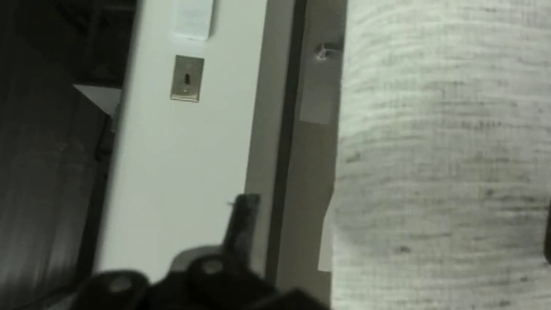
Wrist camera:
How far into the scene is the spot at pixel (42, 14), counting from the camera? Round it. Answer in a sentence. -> The depth is 5 feet.
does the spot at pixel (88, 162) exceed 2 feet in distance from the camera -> Yes
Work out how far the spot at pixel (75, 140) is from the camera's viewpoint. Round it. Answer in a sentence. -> Its depth is about 4 feet.
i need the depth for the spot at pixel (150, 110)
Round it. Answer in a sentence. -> It's 5 feet away.
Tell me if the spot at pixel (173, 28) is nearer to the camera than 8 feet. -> Yes
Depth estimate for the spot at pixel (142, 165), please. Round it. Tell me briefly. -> Close to 4 feet.
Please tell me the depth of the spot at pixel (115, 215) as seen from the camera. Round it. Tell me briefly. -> 4 feet.
